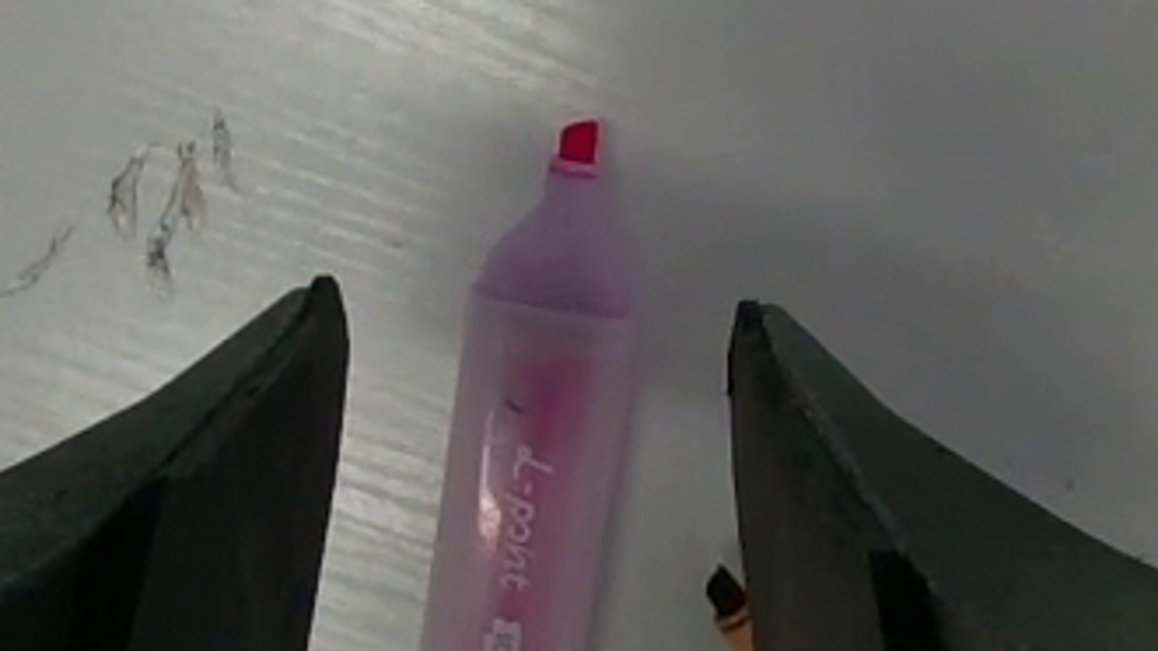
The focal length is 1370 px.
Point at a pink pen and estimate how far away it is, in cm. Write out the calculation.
Pixel: (547, 376)
Edges: (450, 462), (612, 484)
Size in pixels = sqrt((612 - 450)^2 + (484 - 462)^2) = 163 px
True size ≈ 2.4 cm
Distance from the camera = focal length * true size / size in pixels = 1370 * 2.4 / 163 = 20.2 cm
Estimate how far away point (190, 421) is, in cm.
10.4
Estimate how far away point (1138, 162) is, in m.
0.194
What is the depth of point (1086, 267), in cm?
19.6
